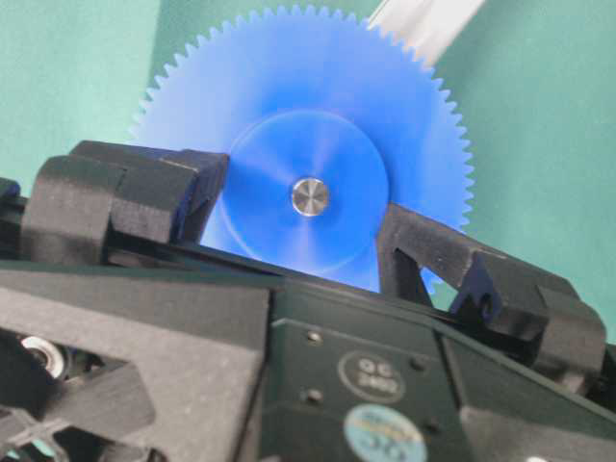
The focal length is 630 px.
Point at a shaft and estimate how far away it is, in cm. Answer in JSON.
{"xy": [310, 196], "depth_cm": 17.8}
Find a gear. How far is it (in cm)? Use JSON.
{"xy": [308, 88], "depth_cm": 17.7}
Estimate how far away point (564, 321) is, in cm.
12.4
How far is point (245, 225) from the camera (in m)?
0.180
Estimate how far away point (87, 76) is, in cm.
22.5
